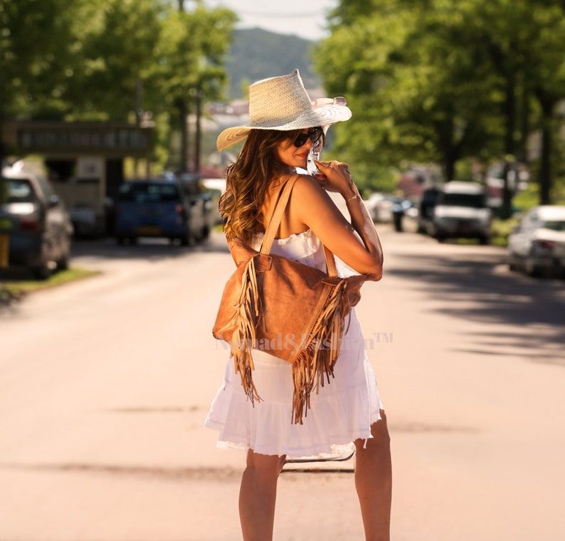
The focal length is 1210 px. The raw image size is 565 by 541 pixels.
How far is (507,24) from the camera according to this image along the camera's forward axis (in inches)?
1284

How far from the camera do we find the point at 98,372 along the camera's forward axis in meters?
9.91

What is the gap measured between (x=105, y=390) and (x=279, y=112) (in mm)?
5349

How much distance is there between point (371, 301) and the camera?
57.0 feet

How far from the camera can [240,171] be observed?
13.0ft

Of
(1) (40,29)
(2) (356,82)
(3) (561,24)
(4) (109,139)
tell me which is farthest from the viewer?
(2) (356,82)

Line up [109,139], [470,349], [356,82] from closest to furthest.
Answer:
1. [470,349]
2. [109,139]
3. [356,82]

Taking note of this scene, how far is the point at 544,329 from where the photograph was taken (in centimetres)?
1410

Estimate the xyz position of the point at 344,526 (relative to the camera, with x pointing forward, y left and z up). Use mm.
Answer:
(5180, -263, -1091)

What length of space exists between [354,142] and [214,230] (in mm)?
24605

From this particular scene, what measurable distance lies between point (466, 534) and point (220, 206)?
1.92 meters

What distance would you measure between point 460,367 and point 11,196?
11.9m

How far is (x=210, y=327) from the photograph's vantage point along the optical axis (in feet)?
45.5

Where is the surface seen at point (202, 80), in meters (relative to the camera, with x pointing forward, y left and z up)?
(62.06, 4.09, 9.73)

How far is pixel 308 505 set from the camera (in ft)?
18.3

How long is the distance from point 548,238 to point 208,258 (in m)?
8.63

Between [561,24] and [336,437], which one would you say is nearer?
[336,437]

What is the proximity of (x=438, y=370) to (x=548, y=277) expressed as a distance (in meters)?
14.8

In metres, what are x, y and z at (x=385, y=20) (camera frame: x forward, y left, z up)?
(54.94, -4.65, 11.32)

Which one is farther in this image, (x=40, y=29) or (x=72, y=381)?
(x=40, y=29)

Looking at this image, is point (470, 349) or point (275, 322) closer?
point (275, 322)

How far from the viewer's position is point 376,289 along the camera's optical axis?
65.1 feet

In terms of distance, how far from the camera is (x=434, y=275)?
24156mm
